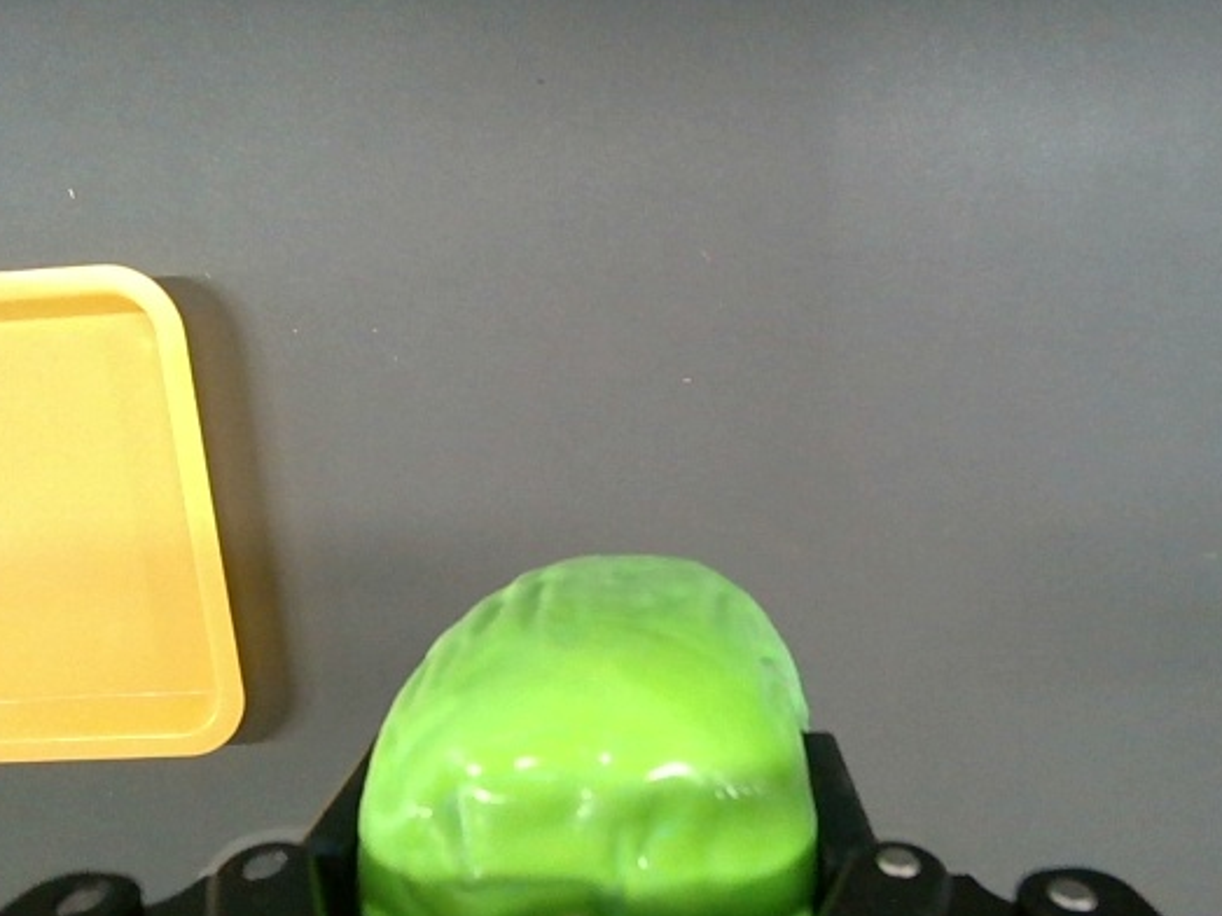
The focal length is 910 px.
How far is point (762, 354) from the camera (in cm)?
46.4
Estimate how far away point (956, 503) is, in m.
0.475
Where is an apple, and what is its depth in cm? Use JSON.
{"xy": [580, 699], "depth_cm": 10.9}
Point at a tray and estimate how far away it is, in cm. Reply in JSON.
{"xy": [31, 510], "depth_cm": 50.1}
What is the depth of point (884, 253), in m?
0.451
